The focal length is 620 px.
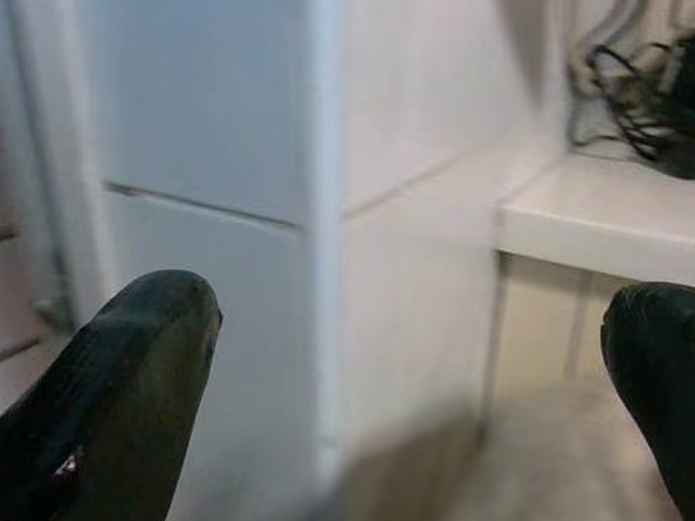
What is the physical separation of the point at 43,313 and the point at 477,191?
0.26 m

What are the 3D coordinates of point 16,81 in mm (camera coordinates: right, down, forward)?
(-154, -83, 281)

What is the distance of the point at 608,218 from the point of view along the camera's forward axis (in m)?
0.42

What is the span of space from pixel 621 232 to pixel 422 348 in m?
0.16

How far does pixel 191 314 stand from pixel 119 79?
197 mm

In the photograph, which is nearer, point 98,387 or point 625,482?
point 98,387

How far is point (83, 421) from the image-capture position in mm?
62

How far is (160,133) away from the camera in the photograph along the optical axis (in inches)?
9.93

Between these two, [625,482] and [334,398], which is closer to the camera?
[625,482]

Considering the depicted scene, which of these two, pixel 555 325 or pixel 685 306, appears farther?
pixel 555 325

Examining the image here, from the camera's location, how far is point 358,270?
0.26 metres

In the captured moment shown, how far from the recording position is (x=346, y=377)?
0.910ft

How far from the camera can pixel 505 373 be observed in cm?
48.5

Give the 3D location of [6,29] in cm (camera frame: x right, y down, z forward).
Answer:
(-15.3, -10.4, 27.2)

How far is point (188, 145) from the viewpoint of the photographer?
248mm

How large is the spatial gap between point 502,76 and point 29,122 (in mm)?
259

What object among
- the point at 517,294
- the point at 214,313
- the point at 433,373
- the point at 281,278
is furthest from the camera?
the point at 517,294

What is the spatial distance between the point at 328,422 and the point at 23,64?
0.21 m

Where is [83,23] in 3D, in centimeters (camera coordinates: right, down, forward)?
(-11.0, -9.9, 25.1)

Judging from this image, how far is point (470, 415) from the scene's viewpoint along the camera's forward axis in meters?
0.49

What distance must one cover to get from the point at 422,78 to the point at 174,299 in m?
0.21

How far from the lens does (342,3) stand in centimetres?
20.3

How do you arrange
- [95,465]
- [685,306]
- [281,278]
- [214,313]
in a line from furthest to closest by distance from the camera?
[281,278] → [214,313] → [685,306] → [95,465]
